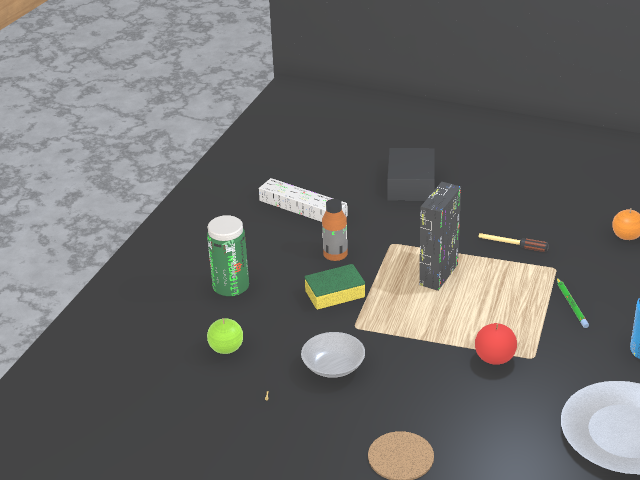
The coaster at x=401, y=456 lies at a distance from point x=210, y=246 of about 0.55m.
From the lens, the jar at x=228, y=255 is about 2.17m away.
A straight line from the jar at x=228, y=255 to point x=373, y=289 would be 0.28m long.
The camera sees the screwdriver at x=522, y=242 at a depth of 2.31m.
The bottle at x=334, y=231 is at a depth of 2.27m.
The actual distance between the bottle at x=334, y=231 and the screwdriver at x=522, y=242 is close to 0.37m.
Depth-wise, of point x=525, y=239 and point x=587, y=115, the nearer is point x=525, y=239.
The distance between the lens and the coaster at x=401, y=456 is 1.88m.
